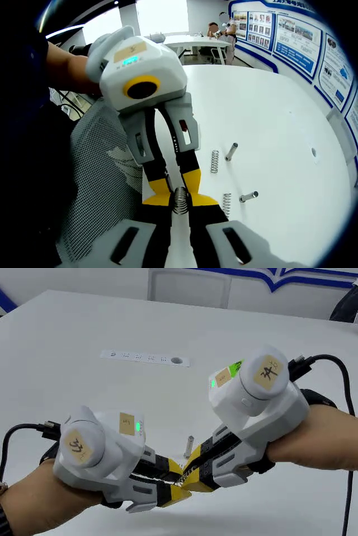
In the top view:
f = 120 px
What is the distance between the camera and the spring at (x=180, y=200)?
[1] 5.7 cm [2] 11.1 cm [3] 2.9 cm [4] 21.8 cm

2

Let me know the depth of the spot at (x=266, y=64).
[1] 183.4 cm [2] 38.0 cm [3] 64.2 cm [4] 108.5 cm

1

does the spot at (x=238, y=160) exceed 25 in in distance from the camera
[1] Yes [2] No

2

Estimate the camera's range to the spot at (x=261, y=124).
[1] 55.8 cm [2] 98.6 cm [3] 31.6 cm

3

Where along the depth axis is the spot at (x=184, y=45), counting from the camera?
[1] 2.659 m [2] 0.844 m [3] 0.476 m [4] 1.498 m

4

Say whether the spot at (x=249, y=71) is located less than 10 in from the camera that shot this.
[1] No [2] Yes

1

